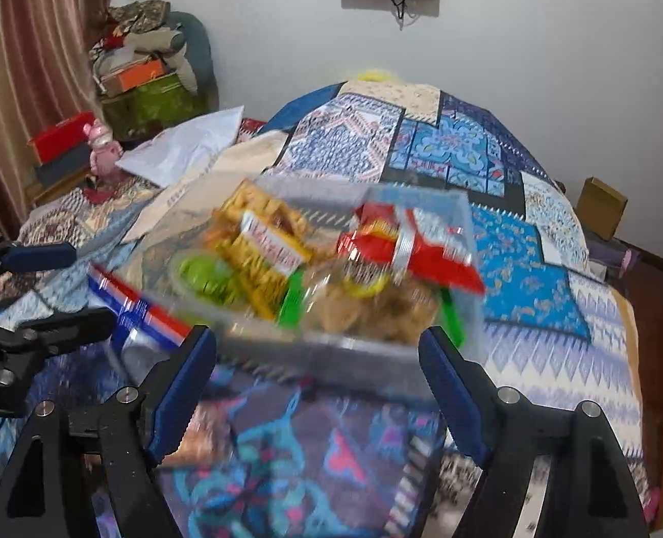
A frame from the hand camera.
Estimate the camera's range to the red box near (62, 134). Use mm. 718 mm
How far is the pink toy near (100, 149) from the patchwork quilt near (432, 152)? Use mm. 1017 mm
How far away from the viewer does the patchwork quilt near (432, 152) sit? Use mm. 469 mm
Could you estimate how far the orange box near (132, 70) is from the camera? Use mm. 1053 mm
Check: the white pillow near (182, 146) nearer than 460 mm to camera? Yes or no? no
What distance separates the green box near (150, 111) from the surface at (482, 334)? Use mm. 1620 mm
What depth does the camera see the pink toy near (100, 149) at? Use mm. 797 mm
